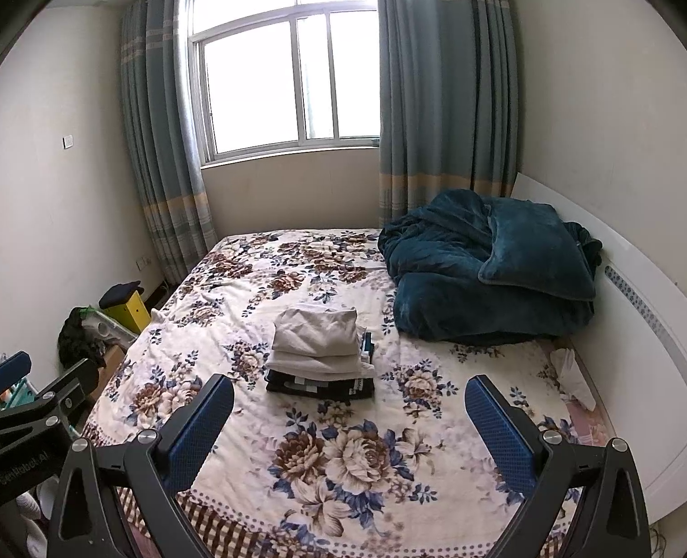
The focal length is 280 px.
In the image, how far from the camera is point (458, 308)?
83.7 cm

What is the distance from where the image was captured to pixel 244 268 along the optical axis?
55.23 inches

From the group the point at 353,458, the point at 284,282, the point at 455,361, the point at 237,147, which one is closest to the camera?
the point at 353,458

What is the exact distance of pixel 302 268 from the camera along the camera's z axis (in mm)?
1348

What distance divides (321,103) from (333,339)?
156.6 centimetres

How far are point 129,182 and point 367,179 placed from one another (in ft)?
6.092

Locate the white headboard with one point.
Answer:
(645, 351)

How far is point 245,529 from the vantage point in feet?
1.346

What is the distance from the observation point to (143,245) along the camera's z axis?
75.62 inches

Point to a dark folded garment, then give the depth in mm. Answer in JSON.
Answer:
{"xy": [319, 388], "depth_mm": 742}

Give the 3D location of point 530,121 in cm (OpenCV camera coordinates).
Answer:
(105.1, -92.8, 113.8)

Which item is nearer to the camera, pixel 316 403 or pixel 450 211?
pixel 316 403

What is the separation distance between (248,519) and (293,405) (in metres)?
0.359

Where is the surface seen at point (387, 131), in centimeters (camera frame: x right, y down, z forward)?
(24.5, -85.3, 143.6)

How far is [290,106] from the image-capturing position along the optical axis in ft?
5.304

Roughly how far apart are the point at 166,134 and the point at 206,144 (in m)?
0.340

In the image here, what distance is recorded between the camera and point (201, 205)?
1.770m

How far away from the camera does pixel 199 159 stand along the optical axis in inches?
65.18
